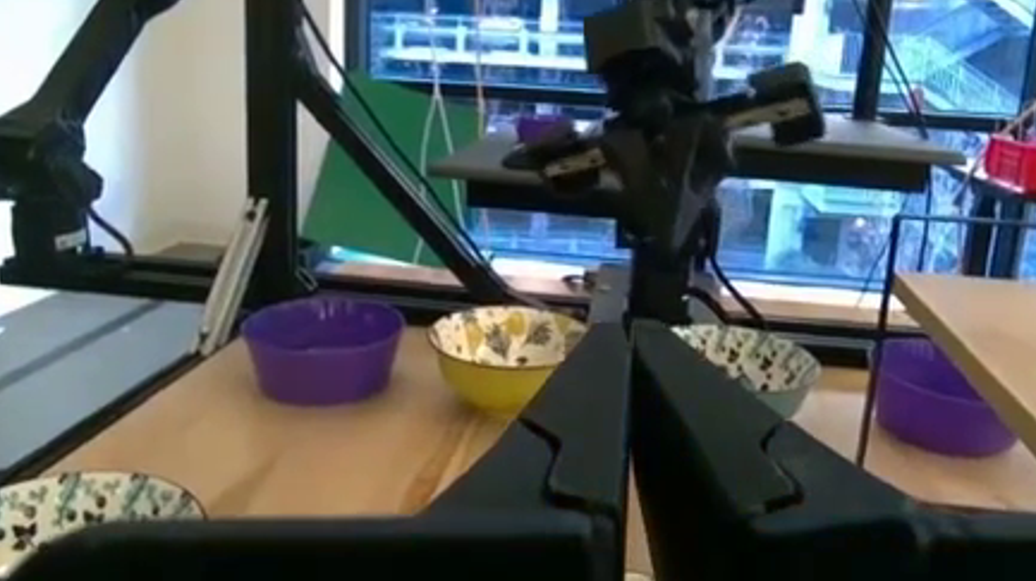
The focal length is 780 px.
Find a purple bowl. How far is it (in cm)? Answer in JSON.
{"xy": [297, 364], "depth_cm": 54.7}
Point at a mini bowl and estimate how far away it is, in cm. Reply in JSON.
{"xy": [501, 345], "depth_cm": 62.0}
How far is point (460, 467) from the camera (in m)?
0.487
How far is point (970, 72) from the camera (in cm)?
332.8
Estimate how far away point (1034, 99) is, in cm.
331.4
